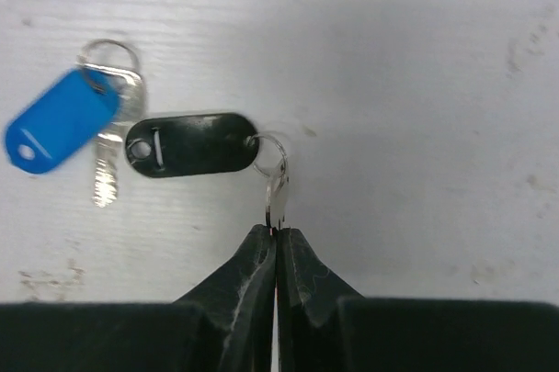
Query: For my lab report, what is the width of the blue-headed key at <60, 123>? Tell me briefly.
Result: Best guess: 21 mm.
Query: Compute the depth of the blue-headed key at <60, 123> in camera coordinates. Tell me briefly.
Result: Depth: 141 mm.
